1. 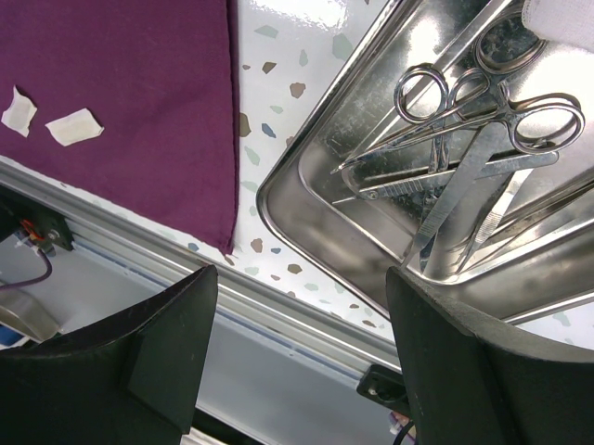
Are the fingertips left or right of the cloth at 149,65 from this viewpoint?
Right.

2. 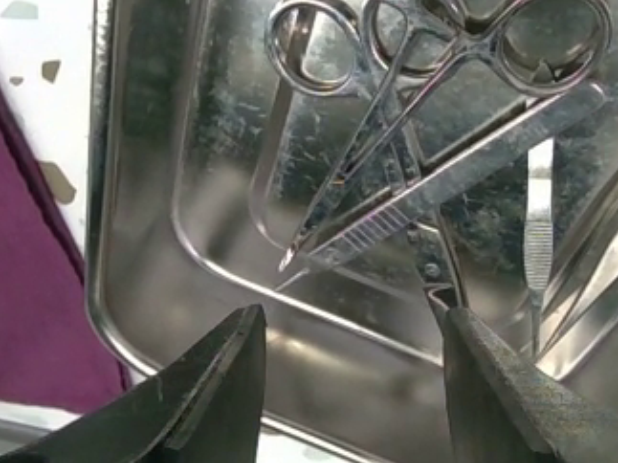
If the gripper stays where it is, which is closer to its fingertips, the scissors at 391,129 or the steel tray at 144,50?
The scissors.

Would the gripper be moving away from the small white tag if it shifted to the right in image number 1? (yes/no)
Yes.

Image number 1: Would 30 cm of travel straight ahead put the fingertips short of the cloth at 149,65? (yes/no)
No.

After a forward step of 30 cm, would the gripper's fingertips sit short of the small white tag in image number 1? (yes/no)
No.

